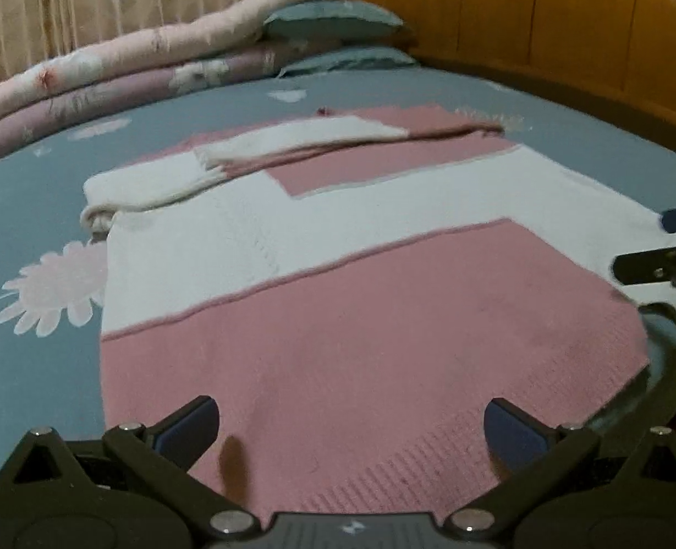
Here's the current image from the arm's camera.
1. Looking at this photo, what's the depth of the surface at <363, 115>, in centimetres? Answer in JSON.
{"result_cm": 52.6}
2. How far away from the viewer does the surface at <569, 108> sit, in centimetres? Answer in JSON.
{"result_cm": 70.9}
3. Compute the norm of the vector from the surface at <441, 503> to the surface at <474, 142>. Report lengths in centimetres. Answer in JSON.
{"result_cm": 39.9}
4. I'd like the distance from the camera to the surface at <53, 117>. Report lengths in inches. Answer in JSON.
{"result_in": 31.7}
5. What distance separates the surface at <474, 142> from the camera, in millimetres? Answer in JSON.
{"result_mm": 430}
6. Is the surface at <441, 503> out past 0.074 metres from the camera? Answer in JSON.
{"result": true}
